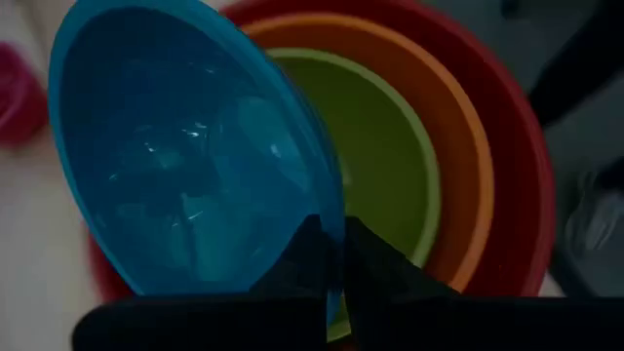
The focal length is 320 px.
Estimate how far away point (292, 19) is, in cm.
21.7
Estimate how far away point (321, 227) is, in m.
0.093
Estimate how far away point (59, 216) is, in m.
0.306
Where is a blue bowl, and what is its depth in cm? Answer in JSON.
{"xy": [185, 155], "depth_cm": 15.5}
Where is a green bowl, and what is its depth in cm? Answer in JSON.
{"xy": [384, 167], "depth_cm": 21.9}
